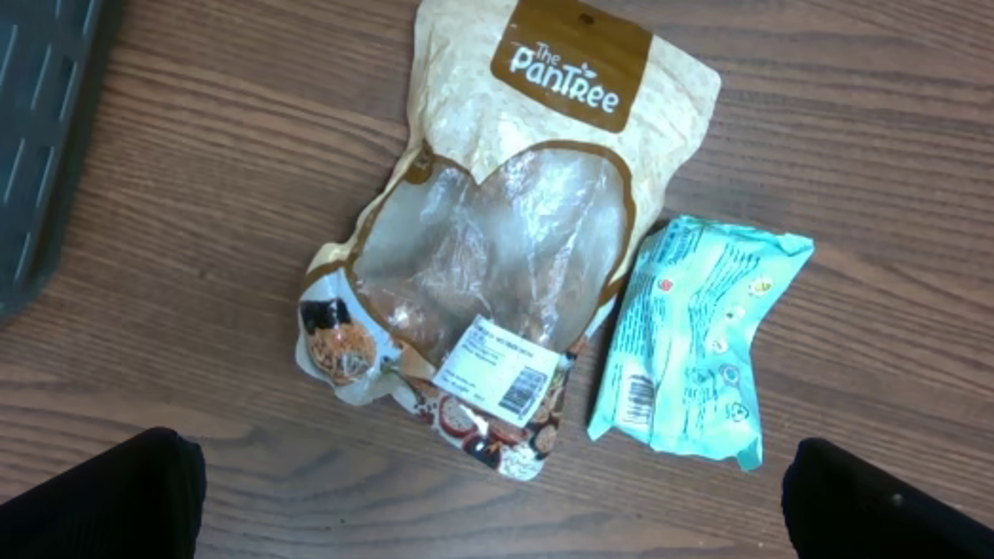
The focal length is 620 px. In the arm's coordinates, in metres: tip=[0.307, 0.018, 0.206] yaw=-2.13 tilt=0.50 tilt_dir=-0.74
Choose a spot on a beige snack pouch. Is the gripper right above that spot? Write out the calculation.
Beige snack pouch: at (455, 305)
Going straight down, the gripper lands at: (447, 336)
Offset right in the picture ≈ 0.003 m
Offset up in the picture ≈ 0.014 m
Picture right, in the arm's axes = (cos(yaw), sin(yaw)) = (cos(-2.13), sin(-2.13)) = (-0.531, -0.848)
Picture up, in the arm's axes = (-sin(yaw), cos(yaw)) = (0.848, -0.531)
Move = offset right × picture right + offset up × picture up = 0.003 × (-0.531, -0.848) + 0.014 × (0.848, -0.531) = (0.010, -0.010) m
Goal = tip + move = (0.307, 0.018) + (0.010, -0.010) = (0.317, 0.008) m
Length of the move = √(0.010² + (-0.010)²) = 0.014 m
Lined up (within 0.02 m)? 0.014 < 0.02, so yes
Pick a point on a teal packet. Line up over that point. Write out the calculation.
Teal packet: at (717, 270)
Going straight down, the gripper lands at: (447, 336)
Offset right in the picture ≈ 0.124 m
Offset up in the picture ≈ 0.029 m
Picture right, in the arm's axes = (cos(yaw), sin(yaw)) = (cos(-2.13), sin(-2.13)) = (-0.531, -0.848)
Picture up, in the arm's axes = (-sin(yaw), cos(yaw)) = (0.848, -0.531)
Move = offset right × picture right + offset up × picture up = 0.124 × (-0.531, -0.848) + 0.029 × (0.848, -0.531) = (-0.041, -0.121) m
Goal = tip + move = (0.307, 0.018) + (-0.041, -0.121) = (0.266, -0.103) m
Length of the move = √((-0.041)² + (-0.121)²) = 0.128 m
Lined up already (within 0.02 m)? 0.128 ≥ 0.02, so no
